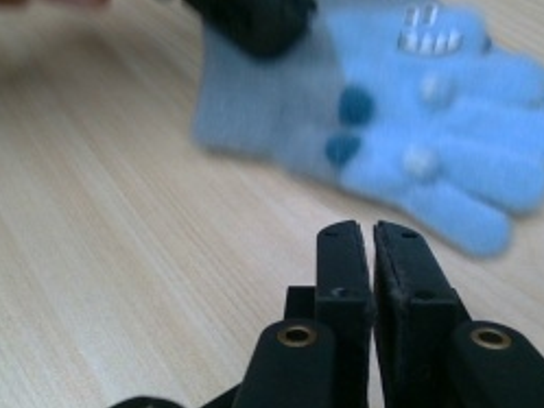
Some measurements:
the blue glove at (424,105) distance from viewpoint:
16.9cm
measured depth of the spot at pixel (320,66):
17.4cm
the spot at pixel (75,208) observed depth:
19.2cm
